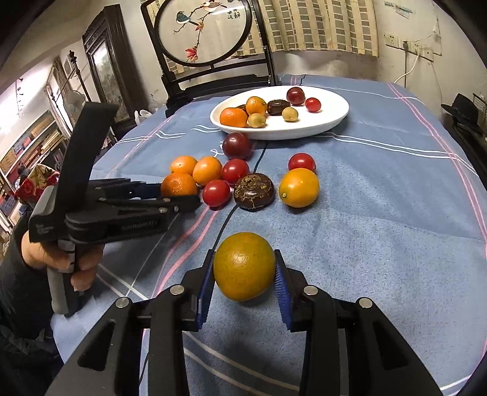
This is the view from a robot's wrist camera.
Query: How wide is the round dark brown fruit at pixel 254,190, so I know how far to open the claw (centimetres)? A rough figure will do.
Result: ~4 cm
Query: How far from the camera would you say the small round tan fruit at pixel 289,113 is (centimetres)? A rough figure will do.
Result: ~28 cm
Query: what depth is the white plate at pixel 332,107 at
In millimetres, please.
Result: ~290 mm
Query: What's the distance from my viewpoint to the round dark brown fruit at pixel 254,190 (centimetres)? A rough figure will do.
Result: ~18 cm
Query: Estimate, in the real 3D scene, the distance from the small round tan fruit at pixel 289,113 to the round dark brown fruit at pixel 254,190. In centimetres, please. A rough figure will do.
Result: ~18 cm
